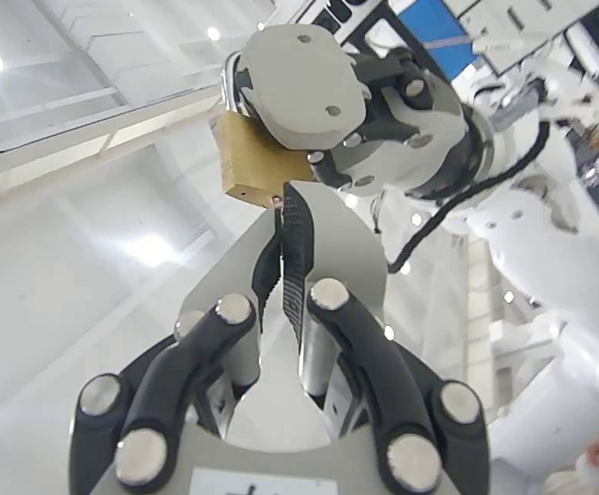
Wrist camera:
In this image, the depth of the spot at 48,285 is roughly 2.8 m.
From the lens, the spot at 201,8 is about 5.0 m away.
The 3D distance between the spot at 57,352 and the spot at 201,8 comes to 5.0 m.
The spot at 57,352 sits 2.7 m from the camera.
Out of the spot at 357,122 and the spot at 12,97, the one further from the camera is the spot at 12,97.
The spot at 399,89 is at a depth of 0.2 m.
